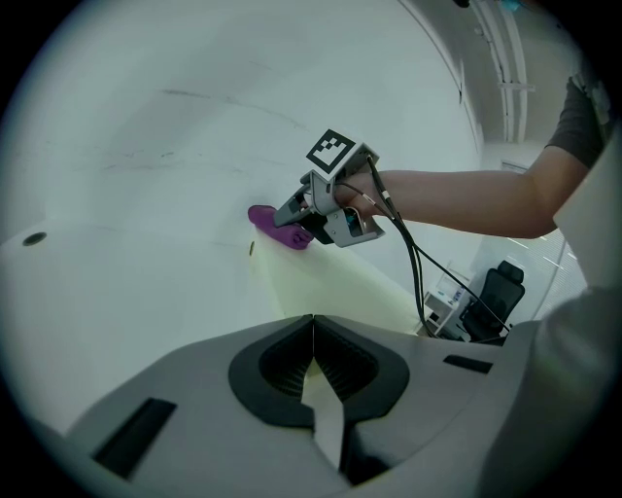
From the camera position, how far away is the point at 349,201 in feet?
0.608

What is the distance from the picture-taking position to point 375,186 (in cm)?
17.1

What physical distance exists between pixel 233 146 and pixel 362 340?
0.368 m

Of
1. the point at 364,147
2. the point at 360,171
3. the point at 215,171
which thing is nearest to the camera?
the point at 364,147

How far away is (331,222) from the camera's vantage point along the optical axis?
19.6 centimetres

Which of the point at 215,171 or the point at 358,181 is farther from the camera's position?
the point at 215,171

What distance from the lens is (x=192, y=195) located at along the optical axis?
0.815 feet

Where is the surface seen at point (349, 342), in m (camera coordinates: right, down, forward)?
(0.021, 0.053, 0.072)

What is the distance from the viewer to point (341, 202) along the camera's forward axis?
183mm

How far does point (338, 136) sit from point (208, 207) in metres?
0.286

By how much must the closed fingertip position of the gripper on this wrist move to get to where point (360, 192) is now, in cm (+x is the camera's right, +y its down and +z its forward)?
(5.2, -12.2, 6.1)

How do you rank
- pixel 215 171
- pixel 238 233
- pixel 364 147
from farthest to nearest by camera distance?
pixel 238 233 → pixel 215 171 → pixel 364 147

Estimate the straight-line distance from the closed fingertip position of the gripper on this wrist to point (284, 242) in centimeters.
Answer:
17.6

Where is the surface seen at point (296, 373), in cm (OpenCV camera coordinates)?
(-1.0, 8.7, 8.2)

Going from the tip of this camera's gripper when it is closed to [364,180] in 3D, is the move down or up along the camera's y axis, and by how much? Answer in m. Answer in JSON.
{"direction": "up", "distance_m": 0.141}

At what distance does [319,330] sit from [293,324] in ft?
0.061

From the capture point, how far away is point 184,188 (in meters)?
0.234

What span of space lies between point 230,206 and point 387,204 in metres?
0.304

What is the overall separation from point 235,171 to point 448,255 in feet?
5.239

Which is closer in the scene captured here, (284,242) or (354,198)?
(354,198)

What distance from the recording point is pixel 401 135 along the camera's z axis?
41.5cm

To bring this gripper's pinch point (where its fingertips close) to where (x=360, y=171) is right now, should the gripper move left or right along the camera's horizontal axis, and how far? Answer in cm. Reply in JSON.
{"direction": "right", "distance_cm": 6.3}

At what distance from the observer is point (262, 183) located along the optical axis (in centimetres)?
30.6

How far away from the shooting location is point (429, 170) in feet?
1.870

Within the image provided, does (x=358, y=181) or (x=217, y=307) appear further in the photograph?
(x=217, y=307)

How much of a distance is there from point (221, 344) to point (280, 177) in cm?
33.5

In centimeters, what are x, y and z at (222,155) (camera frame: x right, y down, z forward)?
(-18.3, -19.0, 24.4)
